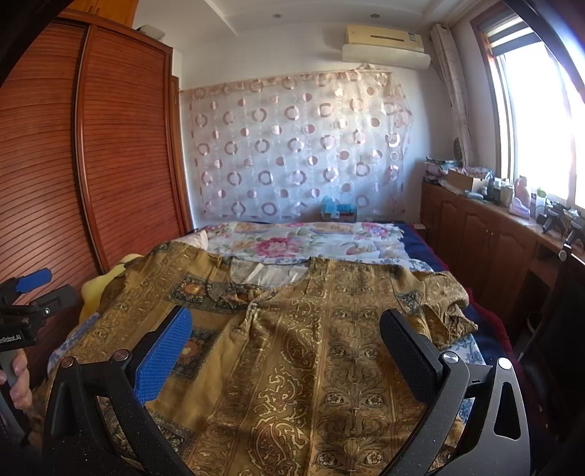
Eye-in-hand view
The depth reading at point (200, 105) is 187.8 centimeters.
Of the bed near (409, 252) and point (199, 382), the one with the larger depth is the bed near (409, 252).
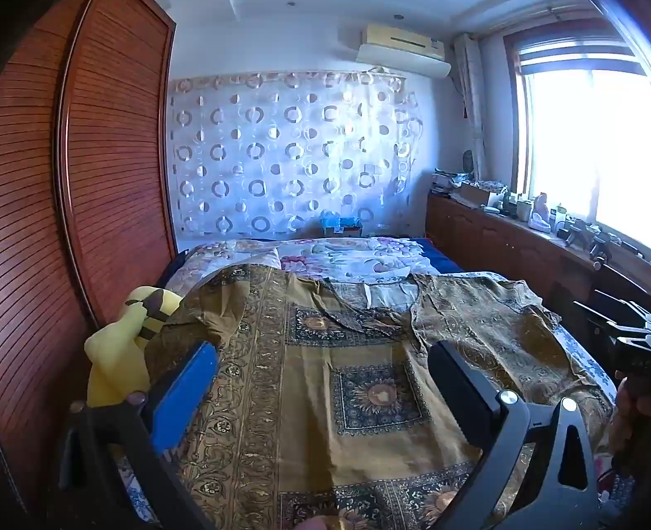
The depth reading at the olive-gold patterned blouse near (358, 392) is 25.3 centimeters.
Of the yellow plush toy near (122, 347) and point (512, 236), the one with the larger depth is point (512, 236).
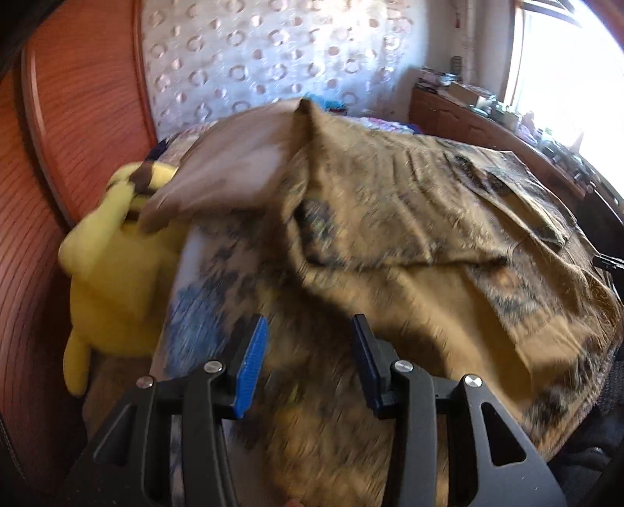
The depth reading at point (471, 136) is 124.7 centimeters.
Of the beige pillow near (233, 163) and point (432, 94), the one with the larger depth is point (432, 94).
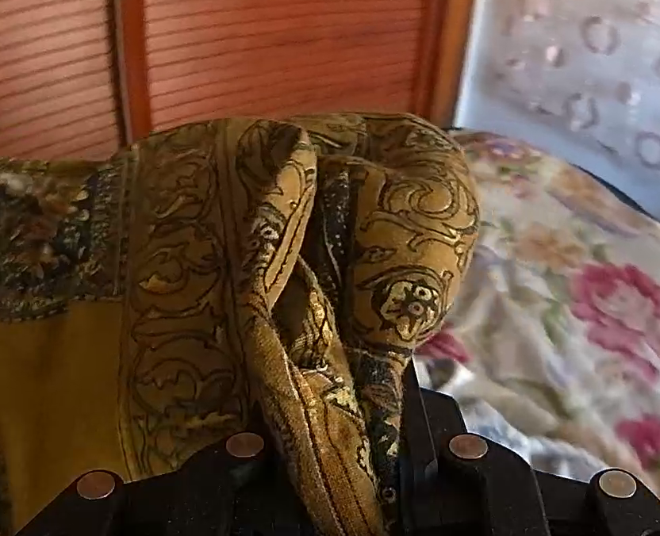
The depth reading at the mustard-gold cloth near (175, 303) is 12.4 centimeters.
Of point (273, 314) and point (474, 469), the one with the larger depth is point (273, 314).
